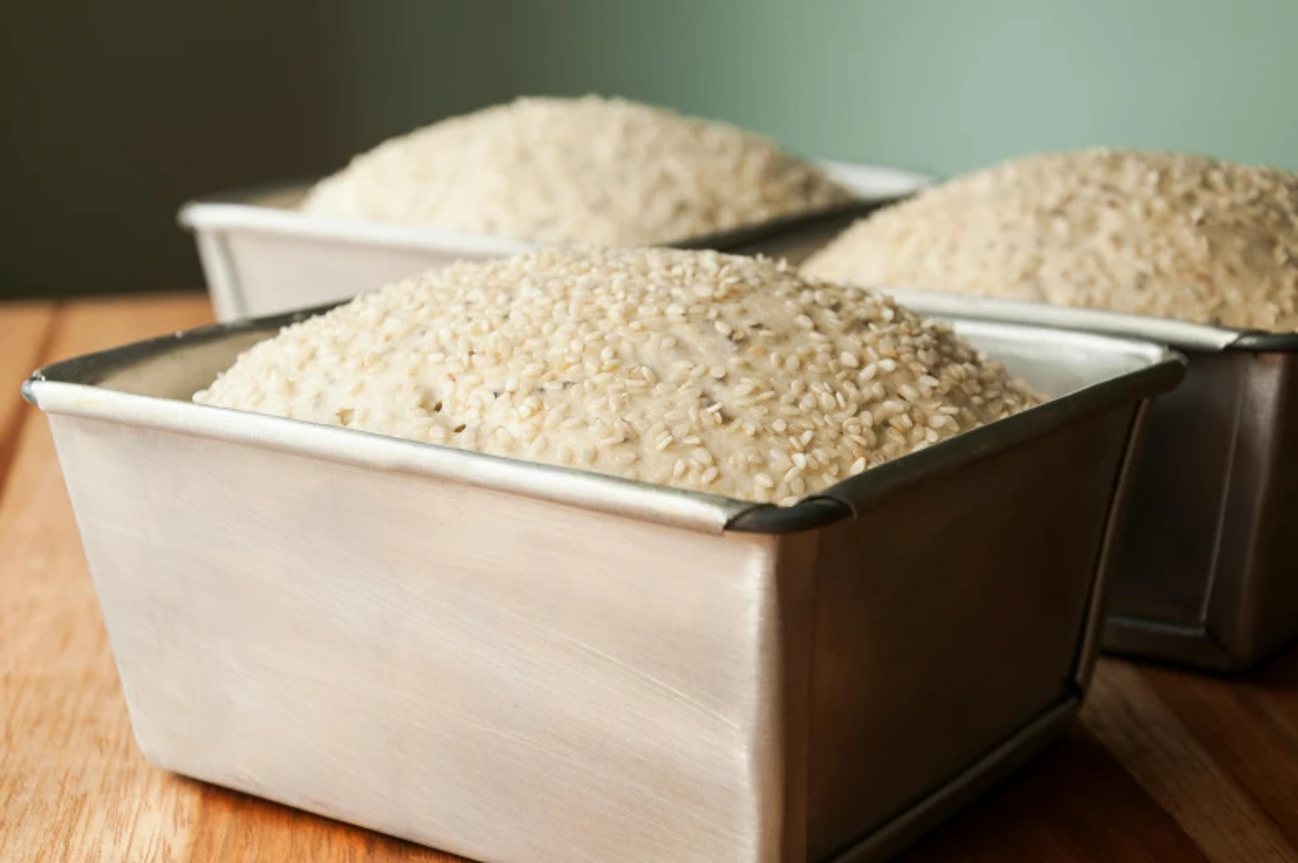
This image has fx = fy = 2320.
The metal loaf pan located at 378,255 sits 45.3 centimeters from the camera.
